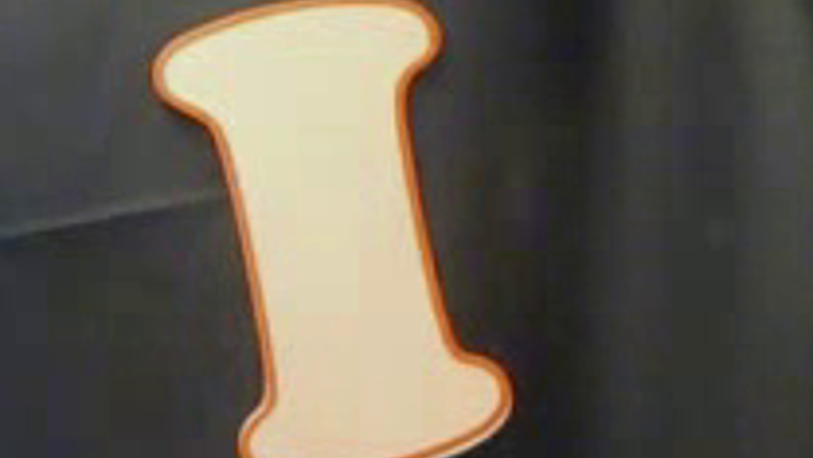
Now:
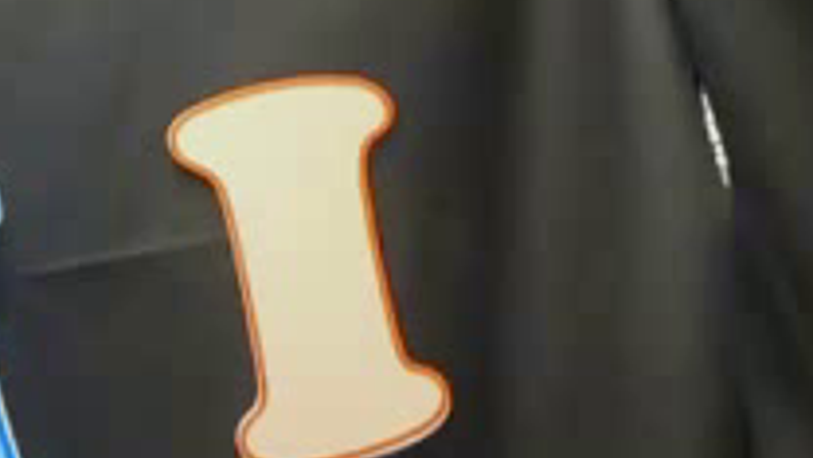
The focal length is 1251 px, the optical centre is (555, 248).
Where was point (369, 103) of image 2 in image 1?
[407, 29]
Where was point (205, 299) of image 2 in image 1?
[199, 271]
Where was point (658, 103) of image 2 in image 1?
[779, 31]
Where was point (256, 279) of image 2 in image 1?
[262, 246]
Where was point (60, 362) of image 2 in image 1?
[15, 347]
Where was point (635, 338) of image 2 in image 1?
[743, 325]
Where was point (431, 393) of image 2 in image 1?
[488, 389]
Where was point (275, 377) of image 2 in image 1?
[287, 368]
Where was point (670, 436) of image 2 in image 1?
[784, 447]
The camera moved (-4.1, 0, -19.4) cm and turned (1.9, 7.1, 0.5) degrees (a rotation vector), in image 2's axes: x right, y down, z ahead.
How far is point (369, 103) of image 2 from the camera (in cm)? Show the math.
In image 1: (407, 29)
Lens distortion: too large to triangulate
Depth by eye ≈ 93.4 cm
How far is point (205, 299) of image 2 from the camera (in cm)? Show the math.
In image 1: (199, 271)
Lens distortion: too large to triangulate
Depth by eye ≈ 86.9 cm
